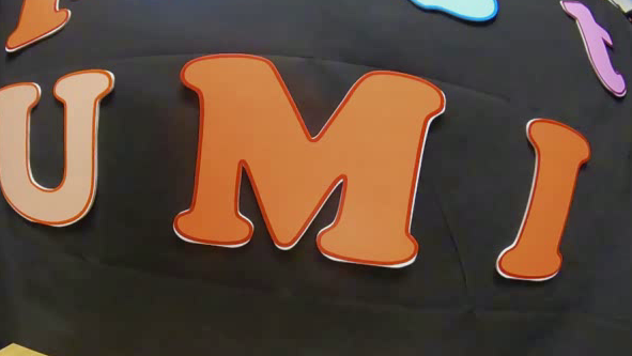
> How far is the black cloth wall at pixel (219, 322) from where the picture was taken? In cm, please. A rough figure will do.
49 cm.
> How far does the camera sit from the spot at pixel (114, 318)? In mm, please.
489 mm.
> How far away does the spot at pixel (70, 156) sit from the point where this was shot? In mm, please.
439 mm.
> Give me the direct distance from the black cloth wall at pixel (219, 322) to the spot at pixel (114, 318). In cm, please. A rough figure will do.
21 cm.
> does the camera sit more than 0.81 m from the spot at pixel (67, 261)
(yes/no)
No.
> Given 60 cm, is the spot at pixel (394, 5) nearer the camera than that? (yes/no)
Yes.
